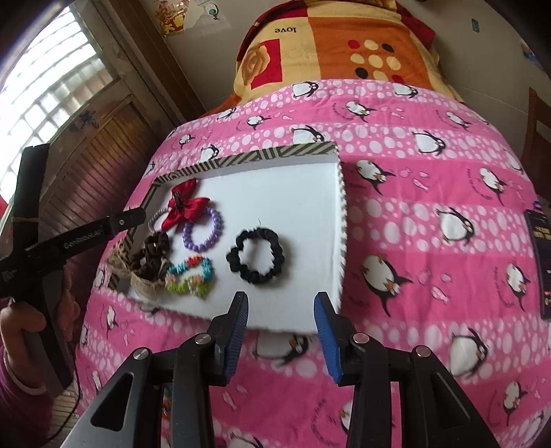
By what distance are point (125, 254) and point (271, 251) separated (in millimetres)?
226

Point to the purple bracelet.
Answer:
[204,229]

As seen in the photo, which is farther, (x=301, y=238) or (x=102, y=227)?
(x=301, y=238)

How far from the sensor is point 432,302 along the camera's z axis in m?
0.158

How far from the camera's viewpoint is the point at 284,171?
0.952ft

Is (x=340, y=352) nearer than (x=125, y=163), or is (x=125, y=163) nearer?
(x=340, y=352)

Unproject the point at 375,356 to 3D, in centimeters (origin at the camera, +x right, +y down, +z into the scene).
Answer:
(3.6, 4.1, 6.4)

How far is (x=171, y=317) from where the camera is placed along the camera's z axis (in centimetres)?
23.2

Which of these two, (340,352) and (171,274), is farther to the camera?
(171,274)

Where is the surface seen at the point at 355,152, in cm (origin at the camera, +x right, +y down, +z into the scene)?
(11.1, -13.1, 26.9)

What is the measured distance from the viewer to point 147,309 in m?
0.250

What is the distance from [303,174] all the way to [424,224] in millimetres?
169

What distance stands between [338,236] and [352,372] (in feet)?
0.556

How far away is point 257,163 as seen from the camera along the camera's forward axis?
29.8 centimetres

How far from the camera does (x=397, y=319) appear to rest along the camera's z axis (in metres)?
0.164

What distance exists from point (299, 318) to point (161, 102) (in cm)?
80.5

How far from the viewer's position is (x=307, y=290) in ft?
0.667

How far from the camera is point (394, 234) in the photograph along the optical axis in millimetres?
202
